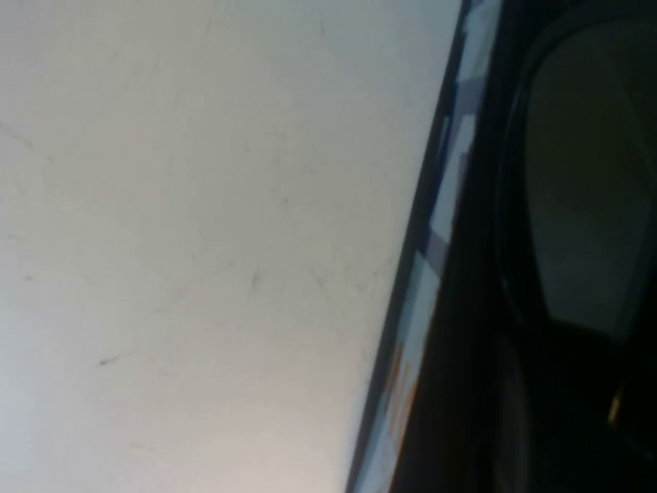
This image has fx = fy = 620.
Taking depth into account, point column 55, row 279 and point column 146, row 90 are 53 mm apart.
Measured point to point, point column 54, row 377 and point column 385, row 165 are 102 mm apart.
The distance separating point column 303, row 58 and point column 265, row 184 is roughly 31 mm.
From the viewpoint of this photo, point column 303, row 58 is 149 mm away.
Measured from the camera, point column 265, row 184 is 154 mm away.
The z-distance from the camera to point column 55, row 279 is 159 mm.
